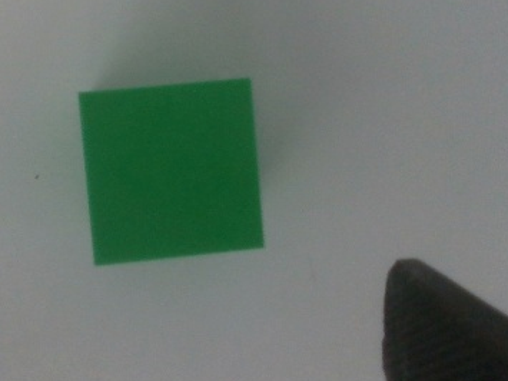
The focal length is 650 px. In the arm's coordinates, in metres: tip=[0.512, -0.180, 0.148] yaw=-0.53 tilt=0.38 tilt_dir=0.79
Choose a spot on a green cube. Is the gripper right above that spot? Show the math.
Green cube: at (169, 132)
Where the gripper would land: (171, 257)
Error right in the picture ≈ 0.001 m
Error up in the picture ≈ 0.034 m
Picture right, in the arm's axes = (cos(yaw), sin(yaw)) = (cos(-0.53), sin(-0.53)) = (0.863, -0.506)
Picture up, in the arm's axes = (-sin(yaw), cos(yaw)) = (0.506, 0.863)
Move = error right × picture right + error up × picture up = 0.001 × (0.863, -0.506) + 0.034 × (0.506, 0.863) = (0.018, 0.029) m
New position = tip + move = (0.512, -0.180) + (0.018, 0.029) = (0.530, -0.151) m
Distance to move = √(0.018² + 0.029²) = 0.034 m
Lined up (within 0.02 m)? 0.034 ≥ 0.02, so no
